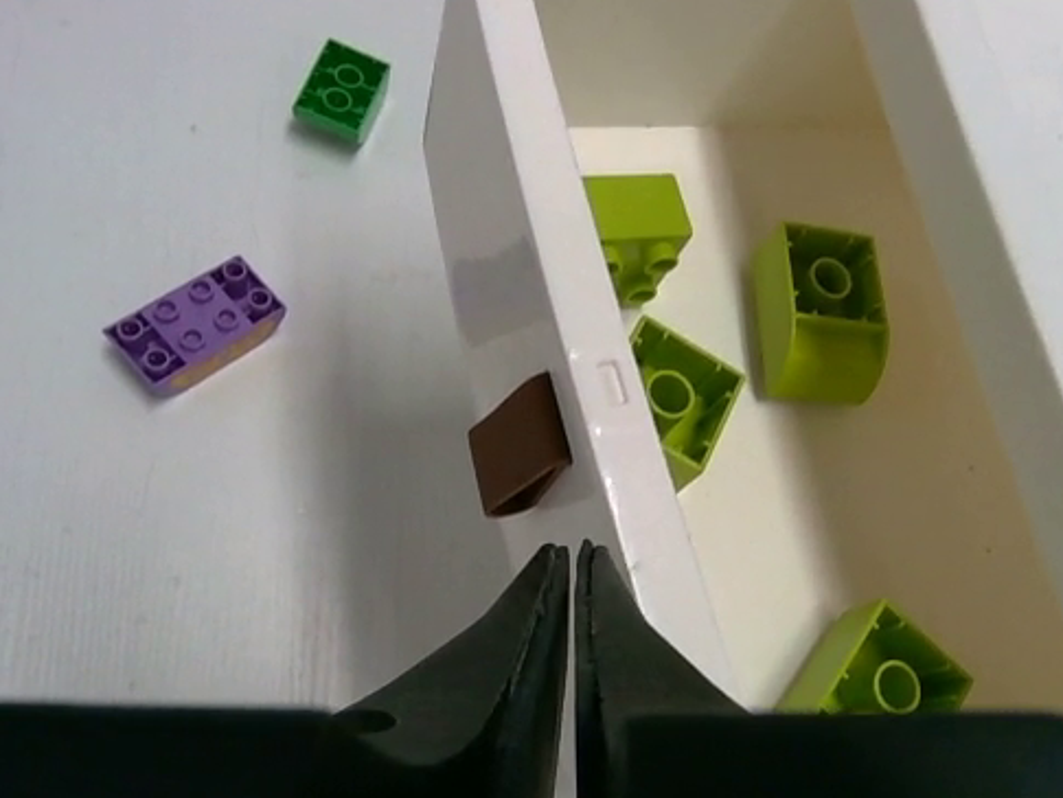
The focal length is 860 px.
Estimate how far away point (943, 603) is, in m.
0.243
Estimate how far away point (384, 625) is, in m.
0.351
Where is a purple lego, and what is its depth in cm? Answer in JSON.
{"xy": [198, 327], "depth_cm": 34.4}
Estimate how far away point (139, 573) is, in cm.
32.7
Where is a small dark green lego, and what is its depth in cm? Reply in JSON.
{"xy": [343, 90], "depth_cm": 40.7}
